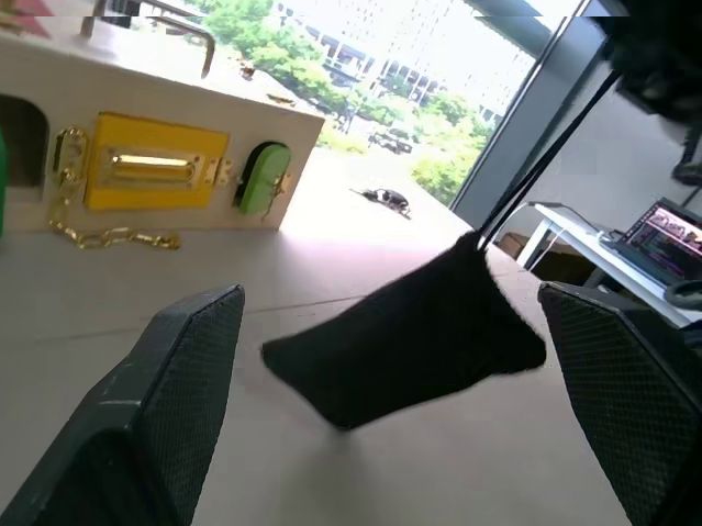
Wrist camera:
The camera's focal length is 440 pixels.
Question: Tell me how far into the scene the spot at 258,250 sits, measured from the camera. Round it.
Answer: 38 cm.

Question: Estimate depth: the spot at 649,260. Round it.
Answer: 124 cm.

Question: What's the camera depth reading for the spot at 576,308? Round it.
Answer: 9 cm.

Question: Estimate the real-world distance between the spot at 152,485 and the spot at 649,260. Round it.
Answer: 148 cm.

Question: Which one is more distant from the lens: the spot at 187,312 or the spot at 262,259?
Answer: The spot at 262,259.

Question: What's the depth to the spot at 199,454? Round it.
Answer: 7 cm.

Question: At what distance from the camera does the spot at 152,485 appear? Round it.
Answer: 6 cm.

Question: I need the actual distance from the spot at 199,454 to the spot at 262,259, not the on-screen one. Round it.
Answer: 31 cm.

